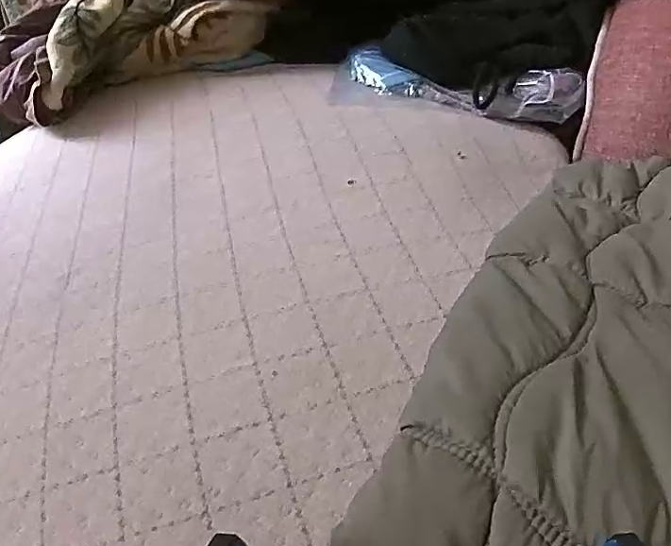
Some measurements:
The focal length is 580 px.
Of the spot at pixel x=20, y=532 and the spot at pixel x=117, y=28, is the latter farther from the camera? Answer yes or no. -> Yes
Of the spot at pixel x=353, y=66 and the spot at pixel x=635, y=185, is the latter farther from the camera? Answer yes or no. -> No
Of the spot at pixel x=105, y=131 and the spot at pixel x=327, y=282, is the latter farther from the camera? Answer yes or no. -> No
